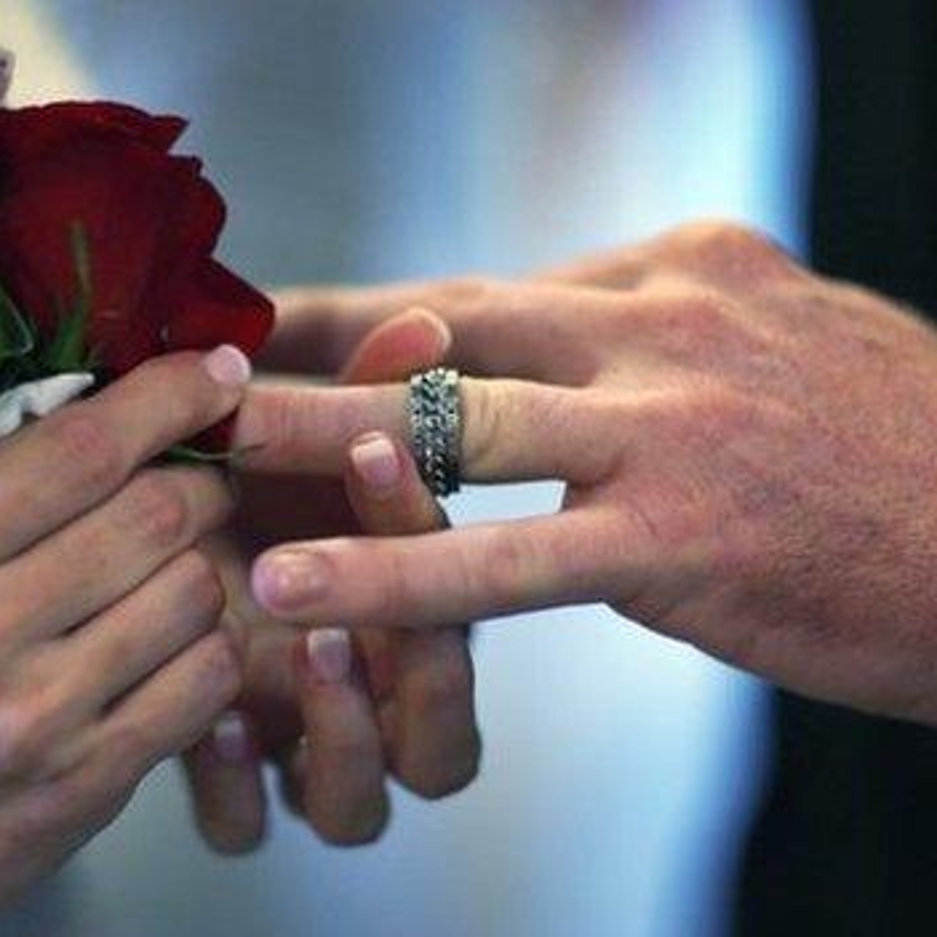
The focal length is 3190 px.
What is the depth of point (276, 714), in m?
0.594
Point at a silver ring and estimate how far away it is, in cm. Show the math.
Location: (436, 428)
Edges: (433, 369), (441, 495)
Size in the image = sqrt((441 - 433)**2 + (495 - 369)**2) = 126 px
Real size ~ 2.1 cm
Distance = focal length * real size / size in the image = 3190 * 2.1 / 126 = 53.2 cm
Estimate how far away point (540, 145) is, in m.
0.770
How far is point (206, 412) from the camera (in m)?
0.513
